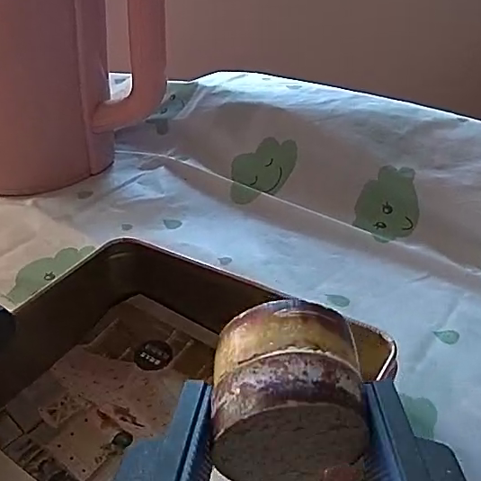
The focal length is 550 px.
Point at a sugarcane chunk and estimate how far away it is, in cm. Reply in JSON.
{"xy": [287, 408], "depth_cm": 9.6}
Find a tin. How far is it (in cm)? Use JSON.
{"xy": [62, 305], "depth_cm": 24.3}
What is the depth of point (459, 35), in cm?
177.6
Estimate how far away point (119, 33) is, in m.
1.088
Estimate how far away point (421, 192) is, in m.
0.347
